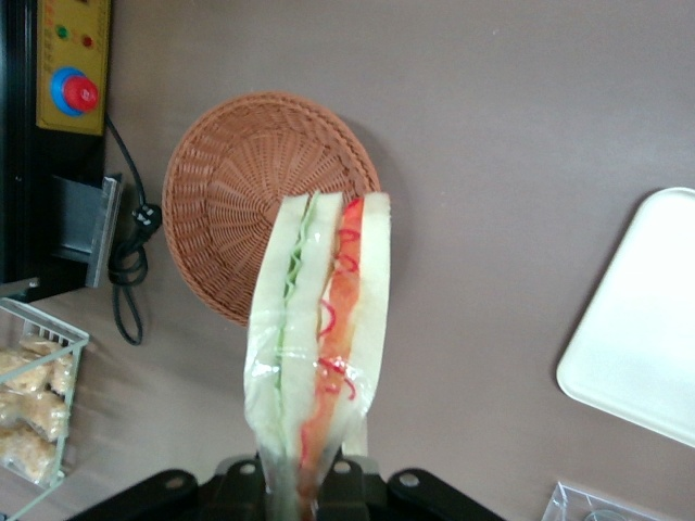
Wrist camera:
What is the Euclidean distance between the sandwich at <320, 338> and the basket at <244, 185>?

43.6 cm

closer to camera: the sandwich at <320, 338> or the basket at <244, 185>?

the sandwich

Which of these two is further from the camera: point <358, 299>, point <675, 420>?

point <675, 420>

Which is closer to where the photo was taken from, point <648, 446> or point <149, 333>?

point <648, 446>

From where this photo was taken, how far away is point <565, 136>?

46.0 cm

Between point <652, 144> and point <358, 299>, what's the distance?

44.2 cm

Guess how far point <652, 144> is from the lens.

44.1 cm

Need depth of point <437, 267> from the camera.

52.4 cm

